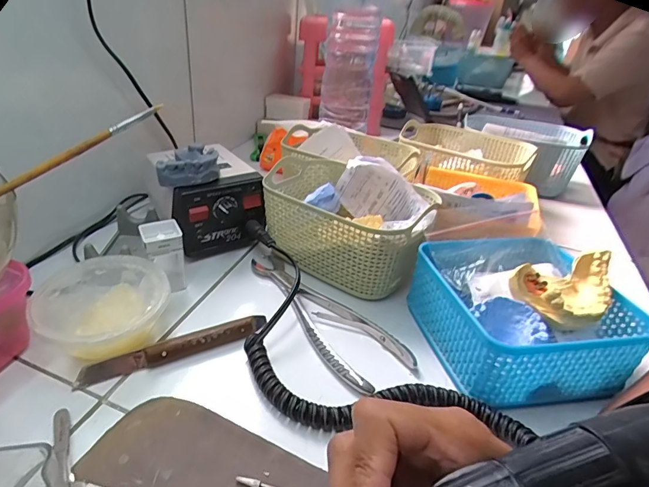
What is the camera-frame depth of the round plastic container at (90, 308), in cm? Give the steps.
Edge pixels: (26, 308), (165, 308)
Actual span parallel to the image plane ≈ 11.3 cm
Span in the image = 165 − 26 = 139 px
Focal length ≈ 420 px
Distance = focal length × actual span / span in the image = 420 × 11.3 / 139 = 34.1 cm
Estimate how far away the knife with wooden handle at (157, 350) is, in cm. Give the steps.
Edge pixels: (75, 382), (266, 319)
Actual span parallel to the image plane ≈ 15.8 cm
Span in the image = √((266 − 75)² + (382 − 319)²) = 201 px
Distance = focal length × actual span / span in the image = 420 × 15.8 / 201 = 33.0 cm
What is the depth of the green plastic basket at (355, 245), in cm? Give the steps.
Edge pixels: (262, 189), (424, 238)
Actual span parallel to the image plane ≈ 18.0 cm
Span in the image = √((424 − 262)² + (238 − 189)²) = 169 px
Distance = focal length × actual span / span in the image = 420 × 18.0 / 169 = 44.7 cm
